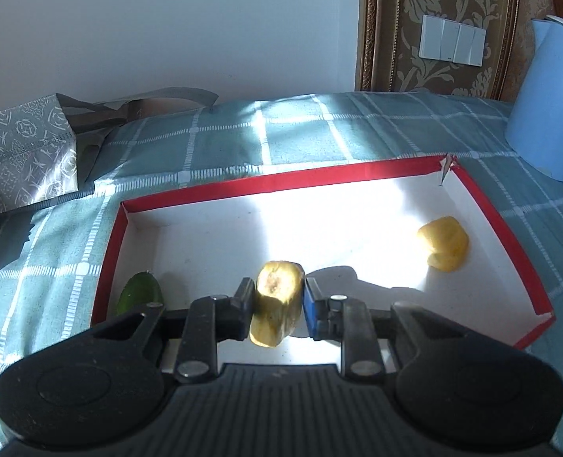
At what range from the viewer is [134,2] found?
1.190 ft

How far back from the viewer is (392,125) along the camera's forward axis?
14.32 inches

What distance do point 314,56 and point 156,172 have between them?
0.40m

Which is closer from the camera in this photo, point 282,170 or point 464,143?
point 282,170

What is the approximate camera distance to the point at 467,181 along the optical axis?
235mm

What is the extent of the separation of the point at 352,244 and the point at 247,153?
0.16 metres

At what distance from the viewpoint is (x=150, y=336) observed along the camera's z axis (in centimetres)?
7.3

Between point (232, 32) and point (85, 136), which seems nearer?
point (85, 136)

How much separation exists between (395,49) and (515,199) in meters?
0.34

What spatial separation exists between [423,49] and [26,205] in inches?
27.31

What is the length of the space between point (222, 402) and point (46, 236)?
310 mm

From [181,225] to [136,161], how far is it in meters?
0.14

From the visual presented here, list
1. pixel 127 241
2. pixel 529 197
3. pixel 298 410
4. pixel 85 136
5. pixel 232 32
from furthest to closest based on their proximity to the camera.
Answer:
pixel 232 32 → pixel 85 136 → pixel 529 197 → pixel 127 241 → pixel 298 410

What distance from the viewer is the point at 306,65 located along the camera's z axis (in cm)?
51.6

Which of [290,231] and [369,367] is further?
[290,231]

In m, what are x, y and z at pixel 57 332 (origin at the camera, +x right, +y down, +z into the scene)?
(-0.181, 0.088, 0.177)

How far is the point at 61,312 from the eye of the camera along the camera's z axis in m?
0.19

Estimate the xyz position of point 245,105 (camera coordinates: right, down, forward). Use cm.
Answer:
(-5.2, -18.0, 40.2)

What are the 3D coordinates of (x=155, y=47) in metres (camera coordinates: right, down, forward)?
(-0.238, -0.336, 0.439)

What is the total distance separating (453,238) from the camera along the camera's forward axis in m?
0.20

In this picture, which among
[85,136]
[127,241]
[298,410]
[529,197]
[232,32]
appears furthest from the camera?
[232,32]

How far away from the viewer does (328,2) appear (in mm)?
423

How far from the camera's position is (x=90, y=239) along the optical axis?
0.24m
